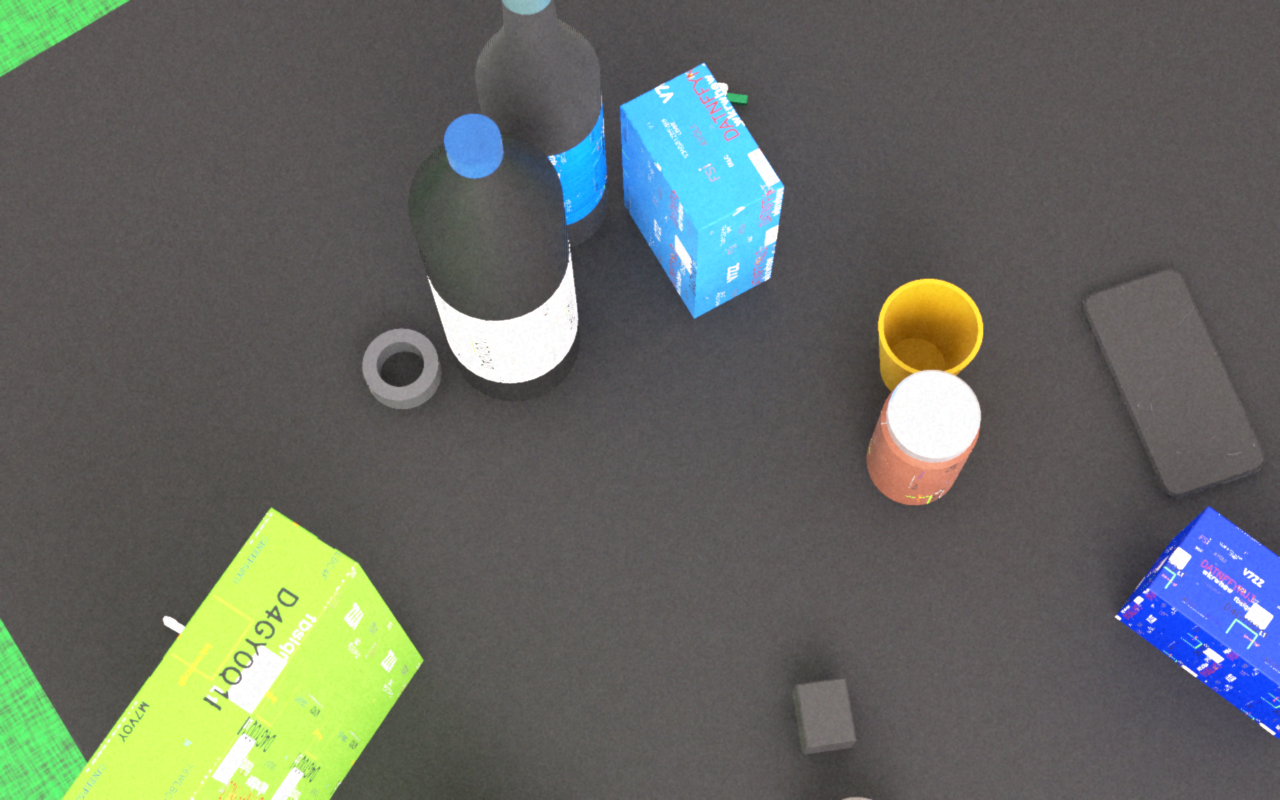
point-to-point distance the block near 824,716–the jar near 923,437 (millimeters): 185
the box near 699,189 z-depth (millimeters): 1150
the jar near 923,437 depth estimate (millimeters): 1142
